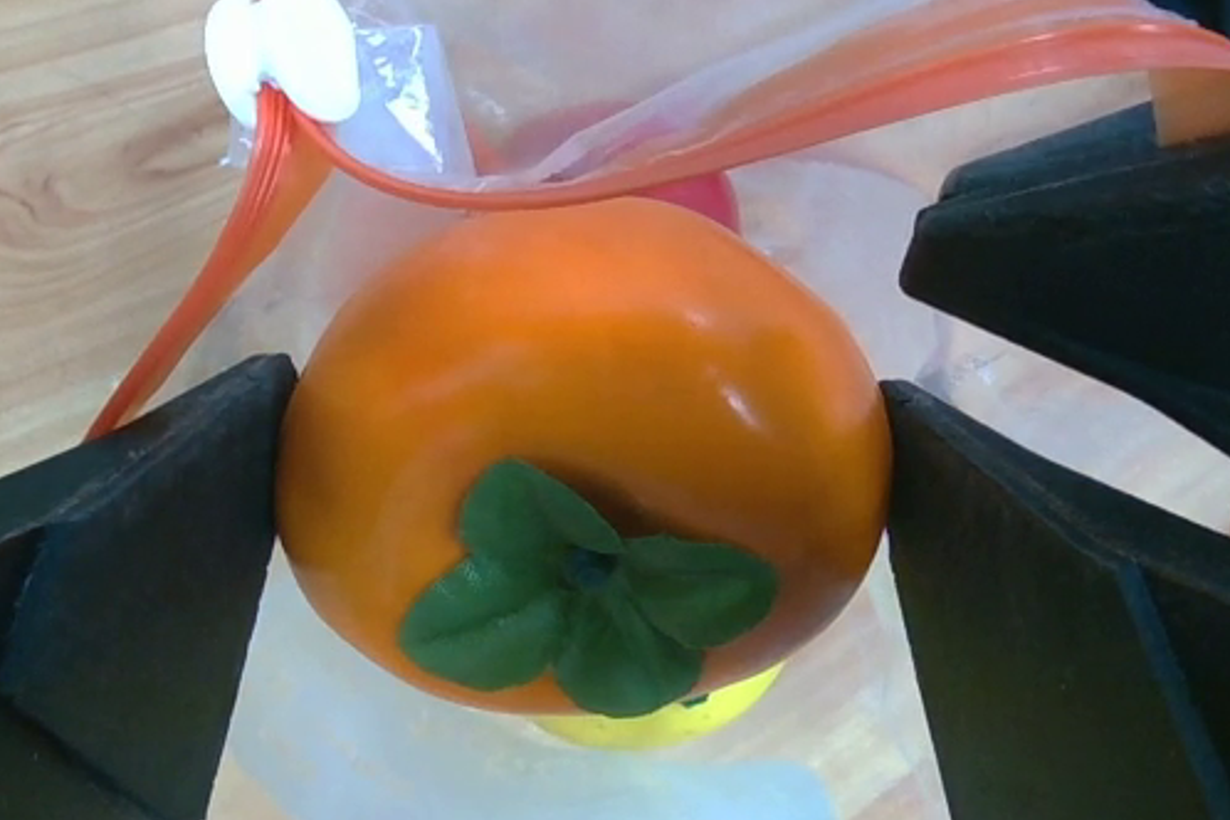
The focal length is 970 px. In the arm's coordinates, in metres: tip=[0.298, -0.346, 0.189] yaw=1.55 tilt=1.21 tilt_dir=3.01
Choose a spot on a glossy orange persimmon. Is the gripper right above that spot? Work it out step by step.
Glossy orange persimmon: pixel (618, 347)
Going straight down, the gripper lands at: (583, 395)
Offset right in the picture ~ -0.007 m (measured parallel to the ground, though from here the point appears right of the landing spot)
Offset up in the picture ~ -0.002 m
Picture right, in the arm's axes = (cos(yaw), sin(yaw)) = (cos(1.55), sin(1.55)) = (0.021, 1.000)
Picture up, in the arm's axes = (-sin(yaw), cos(yaw)) = (-1.000, 0.021)
Move = offset right * picture right + offset up * picture up = -0.007 * (0.021, 1.000) + (-0.002) * (-1.000, 0.021) = (0.002, -0.007) m
New position = tip + move = (0.298, -0.346) + (0.002, -0.007) = (0.300, -0.353) m
Length of the move = sqrt(0.002**2 + (-0.007)**2) = 0.007 m
Lined up (within 0.02 m)? 0.007 < 0.02, so yes
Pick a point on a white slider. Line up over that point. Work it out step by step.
White slider: pixel (285, 38)
Going straight down, the gripper lands at: (583, 395)
Offset right in the picture ~ -0.047 m
Offset up in the picture ~ 0.025 m
Picture right, in the arm's axes = (cos(yaw), sin(yaw)) = (cos(1.55), sin(1.55)) = (0.021, 1.000)
Picture up, in the arm's axes = (-sin(yaw), cos(yaw)) = (-1.000, 0.021)
Move = offset right * picture right + offset up * picture up = -0.047 * (0.021, 1.000) + 0.025 * (-1.000, 0.021) = (-0.026, -0.046) m
New position = tip + move = (0.298, -0.346) + (-0.026, -0.046) = (0.272, -0.392) m
Length of the move = sqrt((-0.026)**2 + (-0.046)**2) = 0.053 m
Already lined up (within 0.02 m)? 0.053 >= 0.02, so no
